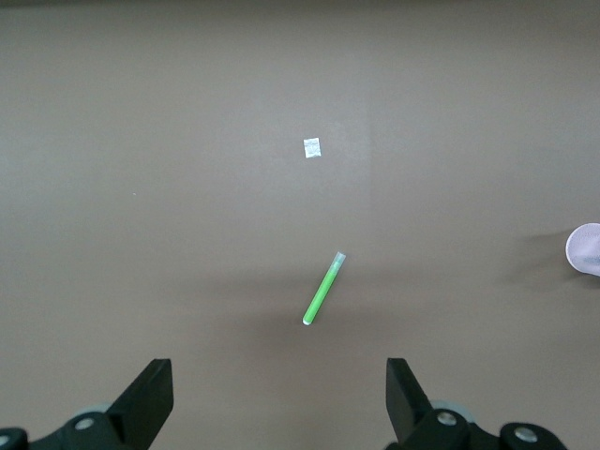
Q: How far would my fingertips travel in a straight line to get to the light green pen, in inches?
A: That's about 17.2 inches.
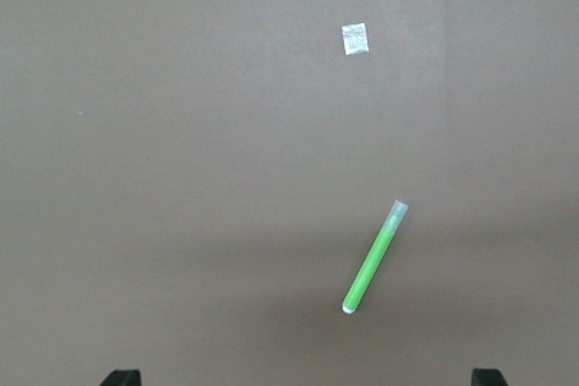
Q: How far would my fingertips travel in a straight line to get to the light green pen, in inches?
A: That's about 16.8 inches.
